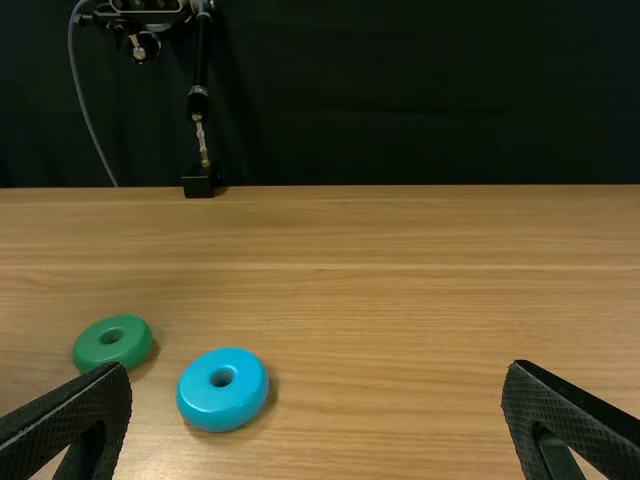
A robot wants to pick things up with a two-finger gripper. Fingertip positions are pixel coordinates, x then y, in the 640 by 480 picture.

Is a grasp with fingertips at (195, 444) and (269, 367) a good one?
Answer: Yes

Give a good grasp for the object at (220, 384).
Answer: [[164, 415], [282, 377]]

